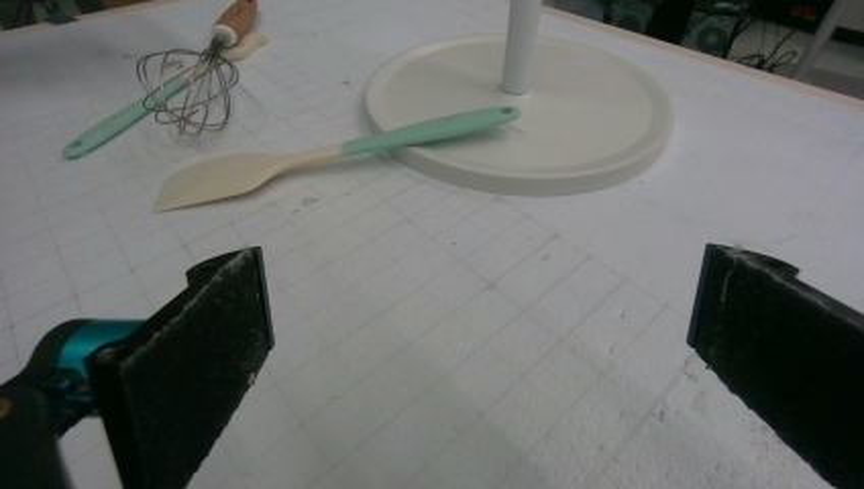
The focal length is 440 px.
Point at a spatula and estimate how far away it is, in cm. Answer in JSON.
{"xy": [337, 153], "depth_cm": 24.8}
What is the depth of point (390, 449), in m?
0.148
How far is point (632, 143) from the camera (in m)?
0.255
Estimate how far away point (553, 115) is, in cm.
27.9
